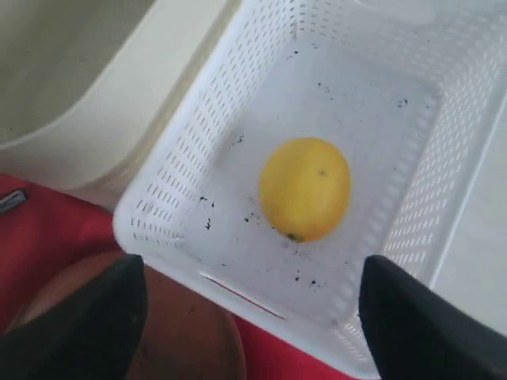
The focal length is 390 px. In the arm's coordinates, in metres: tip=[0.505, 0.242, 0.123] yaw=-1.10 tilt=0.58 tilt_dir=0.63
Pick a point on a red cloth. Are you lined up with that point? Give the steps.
Red cloth: at (53, 229)
Spot straight below the gripper: (272, 270)
Offset right in the picture ≈ -0.153 m
Offset up in the picture ≈ 0.026 m
Picture right, in the arm's axes = (cos(yaw), sin(yaw)) = (cos(-1.10), sin(-1.10)) = (0.454, -0.891)
Picture up, in the arm's axes = (-sin(yaw), cos(yaw)) = (0.891, 0.454)
Move = offset right × picture right + offset up × picture up = -0.153 × (0.454, -0.891) + 0.026 × (0.891, 0.454) = (-0.046, 0.148) m
Target = tip + move = (0.505, 0.242) + (-0.046, 0.148) = (0.459, 0.390) m
Length of the move = √((-0.046)² + 0.148²) = 0.155 m
Lined up (within 0.02 m)? 0.155 ≥ 0.02, so no
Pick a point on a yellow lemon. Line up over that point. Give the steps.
Yellow lemon: at (305, 176)
Spot straight below the gripper: (272, 270)
Offset right in the picture ≈ 0.021 m
Offset up in the picture ≈ 0.055 m
Picture right, in the arm's axes = (cos(yaw), sin(yaw)) = (cos(-1.10), sin(-1.10)) = (0.454, -0.891)
Picture up, in the arm's axes = (-sin(yaw), cos(yaw)) = (0.891, 0.454)
Move = offset right × picture right + offset up × picture up = 0.021 × (0.454, -0.891) + 0.055 × (0.891, 0.454) = (0.059, 0.006) m
Target = tip + move = (0.505, 0.242) + (0.059, 0.006) = (0.564, 0.248) m
Length of the move = √(0.059² + 0.006²) = 0.059 m
Lined up to begin with (within 0.02 m)? 0.059 ≥ 0.02, so no
